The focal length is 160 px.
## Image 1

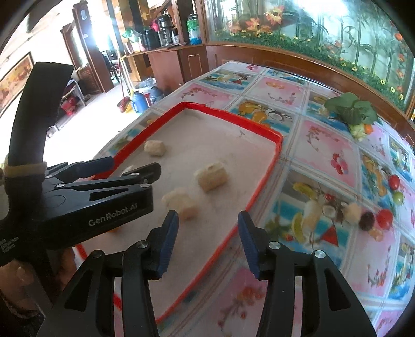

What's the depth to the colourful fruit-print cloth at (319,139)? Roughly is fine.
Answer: Maybe 23 cm.
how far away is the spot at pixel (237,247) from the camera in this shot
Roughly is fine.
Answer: The camera is 16 cm from the spot at pixel (237,247).
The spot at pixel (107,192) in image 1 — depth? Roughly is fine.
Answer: The spot at pixel (107,192) in image 1 sits about 9 cm away.
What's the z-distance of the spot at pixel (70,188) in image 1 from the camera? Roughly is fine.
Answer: Its depth is about 8 cm.
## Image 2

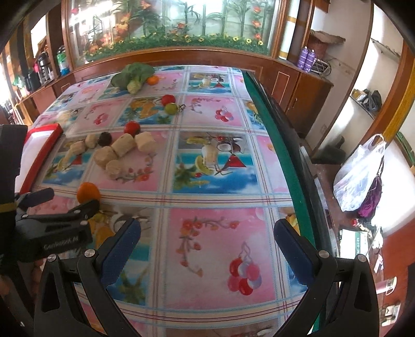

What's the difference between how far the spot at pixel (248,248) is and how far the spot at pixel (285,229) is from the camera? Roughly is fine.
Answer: The gap is 8 cm.
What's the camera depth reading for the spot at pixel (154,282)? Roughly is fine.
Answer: 14 cm from the camera.
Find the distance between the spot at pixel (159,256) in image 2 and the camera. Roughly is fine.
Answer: Estimated at 16 cm.
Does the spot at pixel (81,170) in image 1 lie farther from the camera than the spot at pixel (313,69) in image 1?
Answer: no
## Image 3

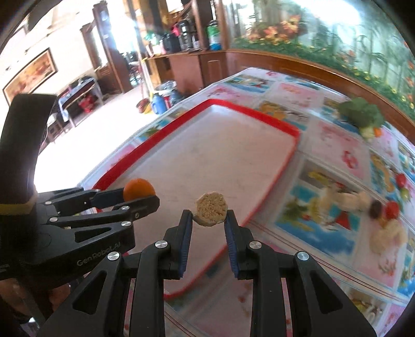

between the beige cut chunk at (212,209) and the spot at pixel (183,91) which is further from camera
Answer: It's the spot at pixel (183,91).
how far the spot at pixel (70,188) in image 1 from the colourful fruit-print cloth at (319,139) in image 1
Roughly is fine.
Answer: 35 cm
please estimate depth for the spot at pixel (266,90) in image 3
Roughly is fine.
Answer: I'd say 38 cm.
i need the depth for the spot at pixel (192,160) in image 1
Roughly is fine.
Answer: About 23 cm.
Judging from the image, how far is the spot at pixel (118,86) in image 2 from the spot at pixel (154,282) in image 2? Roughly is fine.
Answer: They're about 50 cm apart.
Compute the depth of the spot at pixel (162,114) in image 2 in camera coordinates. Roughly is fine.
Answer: About 31 cm.
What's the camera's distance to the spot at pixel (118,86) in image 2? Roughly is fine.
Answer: Depth: 38 cm.
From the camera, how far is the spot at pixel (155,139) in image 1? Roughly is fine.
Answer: 26 cm from the camera.
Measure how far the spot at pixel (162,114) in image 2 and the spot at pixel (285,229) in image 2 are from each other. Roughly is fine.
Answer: Roughly 31 cm in a straight line.
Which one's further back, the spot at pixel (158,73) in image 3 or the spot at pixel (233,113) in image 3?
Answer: The spot at pixel (158,73) in image 3 lies farther out.
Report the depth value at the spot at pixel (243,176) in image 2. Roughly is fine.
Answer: 23 cm from the camera.
